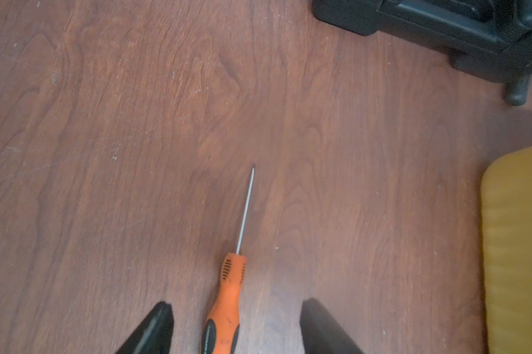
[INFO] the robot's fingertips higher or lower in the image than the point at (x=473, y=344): higher
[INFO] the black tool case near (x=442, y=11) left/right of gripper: right
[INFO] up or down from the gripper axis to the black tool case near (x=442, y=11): up
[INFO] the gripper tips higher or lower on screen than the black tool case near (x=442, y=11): lower
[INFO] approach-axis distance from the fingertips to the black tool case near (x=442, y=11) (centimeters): 17.5
